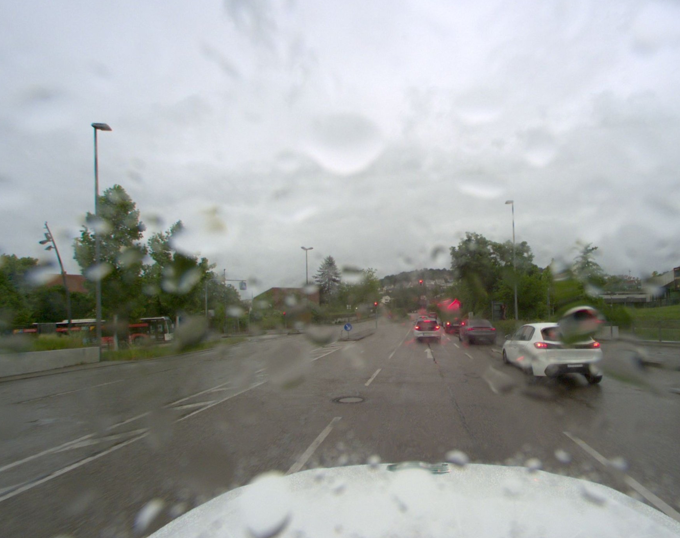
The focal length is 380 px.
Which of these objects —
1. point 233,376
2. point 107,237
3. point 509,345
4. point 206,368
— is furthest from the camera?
point 107,237

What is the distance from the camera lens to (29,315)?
38712mm

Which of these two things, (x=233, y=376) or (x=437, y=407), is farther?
(x=233, y=376)

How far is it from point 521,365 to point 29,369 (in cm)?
1516

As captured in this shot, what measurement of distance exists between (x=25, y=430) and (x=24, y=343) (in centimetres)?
1092

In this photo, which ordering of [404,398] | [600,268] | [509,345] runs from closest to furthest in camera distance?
[404,398]
[509,345]
[600,268]

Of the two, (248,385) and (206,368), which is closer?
(248,385)

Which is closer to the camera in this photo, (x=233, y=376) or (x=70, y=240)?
(x=233, y=376)

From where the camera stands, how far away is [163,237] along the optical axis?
27.8 meters

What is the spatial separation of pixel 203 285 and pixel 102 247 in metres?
9.08

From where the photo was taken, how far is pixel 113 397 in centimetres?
880

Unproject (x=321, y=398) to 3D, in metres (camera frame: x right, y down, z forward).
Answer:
(-0.32, 2.56, 7.54)

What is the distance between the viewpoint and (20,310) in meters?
38.9

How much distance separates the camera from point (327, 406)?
22.3 feet

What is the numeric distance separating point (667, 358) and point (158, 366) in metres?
17.2

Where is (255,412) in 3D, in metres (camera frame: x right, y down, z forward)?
(-1.36, 2.39, 6.52)

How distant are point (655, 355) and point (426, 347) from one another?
33.8 feet

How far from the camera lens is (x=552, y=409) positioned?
724 cm

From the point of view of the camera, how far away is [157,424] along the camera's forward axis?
6.03m

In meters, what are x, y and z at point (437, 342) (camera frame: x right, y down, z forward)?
(6.19, 4.49, 22.63)

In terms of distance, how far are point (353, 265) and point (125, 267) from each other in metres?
13.6

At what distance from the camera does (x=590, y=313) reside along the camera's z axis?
3960 cm

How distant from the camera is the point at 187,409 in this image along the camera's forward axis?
7.17m
